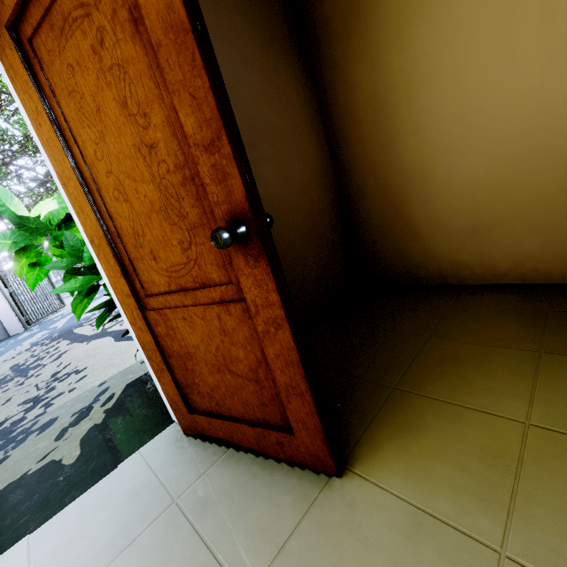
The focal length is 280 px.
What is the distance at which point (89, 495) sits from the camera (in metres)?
1.39

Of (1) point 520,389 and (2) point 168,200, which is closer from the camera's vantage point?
(2) point 168,200

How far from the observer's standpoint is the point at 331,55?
2.31m

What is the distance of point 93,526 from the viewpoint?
122cm

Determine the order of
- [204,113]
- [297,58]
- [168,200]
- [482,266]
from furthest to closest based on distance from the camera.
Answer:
1. [297,58]
2. [482,266]
3. [168,200]
4. [204,113]

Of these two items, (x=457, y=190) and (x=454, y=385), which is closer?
(x=454, y=385)

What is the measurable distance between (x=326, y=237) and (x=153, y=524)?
7.29 ft

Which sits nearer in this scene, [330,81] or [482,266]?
[482,266]

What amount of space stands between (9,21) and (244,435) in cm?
185

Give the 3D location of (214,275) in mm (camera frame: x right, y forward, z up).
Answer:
(-253, 1045, 31)

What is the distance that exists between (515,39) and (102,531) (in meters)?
3.22

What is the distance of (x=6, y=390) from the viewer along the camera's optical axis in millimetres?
4359

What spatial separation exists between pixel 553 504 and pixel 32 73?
2.28 meters

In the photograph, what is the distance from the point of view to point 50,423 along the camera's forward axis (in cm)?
262

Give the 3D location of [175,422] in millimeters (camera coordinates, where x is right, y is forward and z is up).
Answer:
(-660, 1737, -850)

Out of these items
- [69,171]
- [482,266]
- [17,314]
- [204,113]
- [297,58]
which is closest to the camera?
[204,113]

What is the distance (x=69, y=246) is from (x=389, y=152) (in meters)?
2.62

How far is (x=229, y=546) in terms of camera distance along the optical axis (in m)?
0.98

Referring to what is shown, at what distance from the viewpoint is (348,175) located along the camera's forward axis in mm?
2621

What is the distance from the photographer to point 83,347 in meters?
5.33

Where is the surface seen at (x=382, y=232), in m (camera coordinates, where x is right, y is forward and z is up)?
(0.91, 2.62, 0.47)

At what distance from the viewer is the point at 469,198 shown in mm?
2057

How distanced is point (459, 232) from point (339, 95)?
4.92 ft
